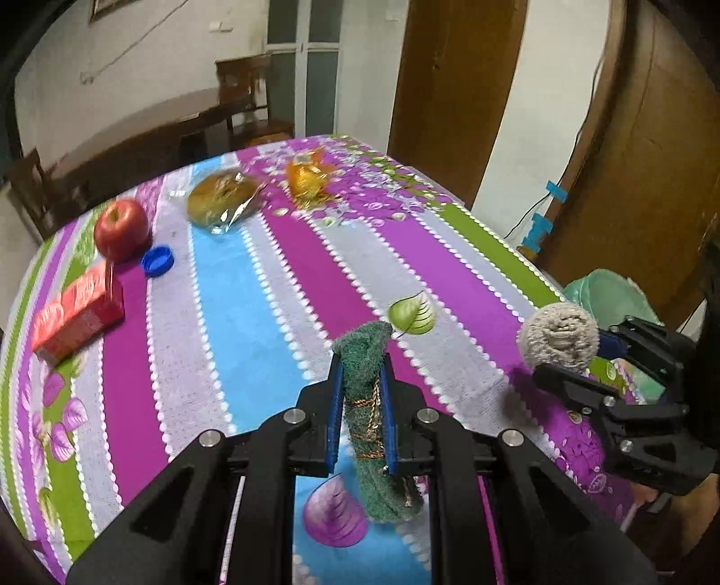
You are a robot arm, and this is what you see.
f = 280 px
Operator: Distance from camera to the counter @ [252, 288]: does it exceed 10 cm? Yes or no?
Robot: Yes
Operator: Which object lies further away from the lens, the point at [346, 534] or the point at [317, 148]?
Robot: The point at [317, 148]
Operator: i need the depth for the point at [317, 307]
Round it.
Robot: About 23 cm
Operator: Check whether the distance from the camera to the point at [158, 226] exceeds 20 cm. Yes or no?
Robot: Yes
